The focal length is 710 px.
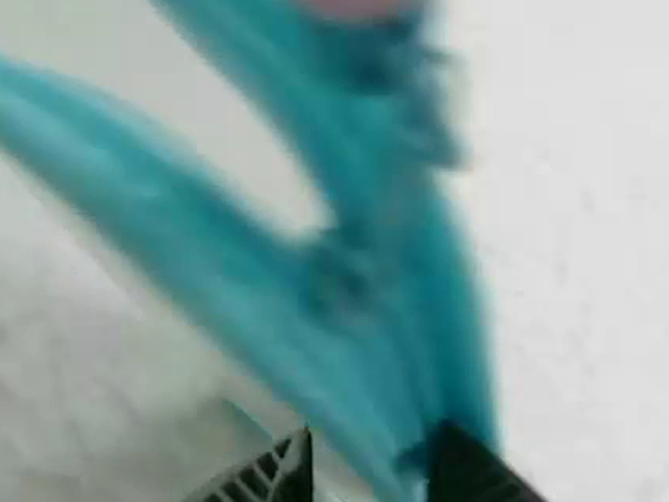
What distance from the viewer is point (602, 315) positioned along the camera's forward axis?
12.67 inches

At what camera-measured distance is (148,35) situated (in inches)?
13.38

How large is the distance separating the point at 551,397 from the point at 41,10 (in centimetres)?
28.8

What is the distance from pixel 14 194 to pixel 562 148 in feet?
0.830

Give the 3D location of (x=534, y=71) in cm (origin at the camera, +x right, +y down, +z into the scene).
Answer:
(10.2, -9.2, 37.0)

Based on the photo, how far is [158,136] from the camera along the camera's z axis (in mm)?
318

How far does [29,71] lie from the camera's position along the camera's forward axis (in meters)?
0.324

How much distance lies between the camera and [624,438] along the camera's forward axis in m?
0.301

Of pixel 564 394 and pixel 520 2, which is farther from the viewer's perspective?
pixel 520 2

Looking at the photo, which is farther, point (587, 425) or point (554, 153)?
point (554, 153)

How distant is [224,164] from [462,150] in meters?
0.113

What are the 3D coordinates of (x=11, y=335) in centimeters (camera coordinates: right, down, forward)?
(-12.6, 3.3, 27.9)

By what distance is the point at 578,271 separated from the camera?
1.077 feet

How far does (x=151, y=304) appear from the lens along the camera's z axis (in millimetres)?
292

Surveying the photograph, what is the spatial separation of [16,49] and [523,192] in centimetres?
24.0

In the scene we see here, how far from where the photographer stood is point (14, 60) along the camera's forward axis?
323 millimetres

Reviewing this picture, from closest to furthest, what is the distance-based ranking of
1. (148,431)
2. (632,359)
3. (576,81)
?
(148,431), (632,359), (576,81)

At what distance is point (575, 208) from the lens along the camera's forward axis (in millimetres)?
341

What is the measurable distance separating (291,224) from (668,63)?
23.5 cm

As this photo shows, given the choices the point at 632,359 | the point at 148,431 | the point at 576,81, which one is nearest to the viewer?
the point at 148,431

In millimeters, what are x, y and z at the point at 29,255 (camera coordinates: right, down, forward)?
(-124, 2, 293)

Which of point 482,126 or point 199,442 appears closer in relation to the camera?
point 199,442

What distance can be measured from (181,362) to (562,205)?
19.2cm
